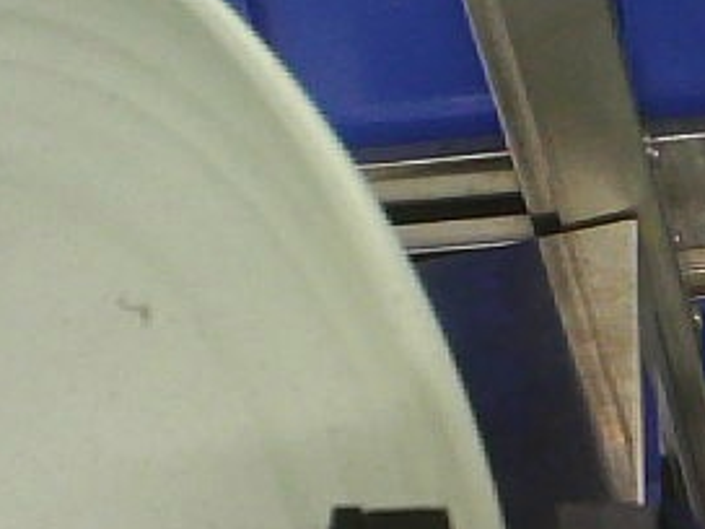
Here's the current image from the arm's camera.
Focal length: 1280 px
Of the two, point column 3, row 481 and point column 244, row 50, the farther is point column 3, row 481.
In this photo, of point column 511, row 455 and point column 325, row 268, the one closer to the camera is point column 325, row 268.
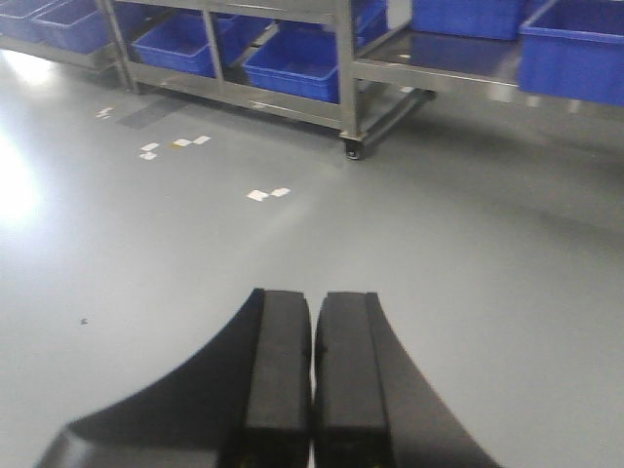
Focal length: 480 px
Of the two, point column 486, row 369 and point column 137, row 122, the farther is point column 137, row 122.
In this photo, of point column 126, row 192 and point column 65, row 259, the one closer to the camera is point column 65, row 259.
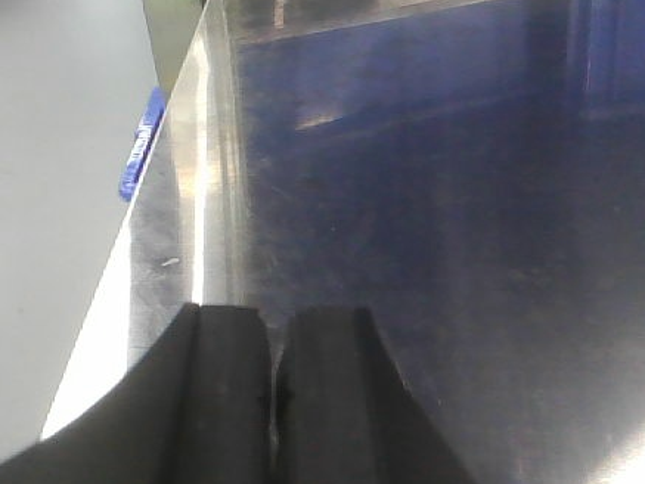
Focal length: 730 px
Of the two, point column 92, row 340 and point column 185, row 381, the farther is point column 92, row 340.
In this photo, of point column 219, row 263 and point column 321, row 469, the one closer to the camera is point column 321, row 469.
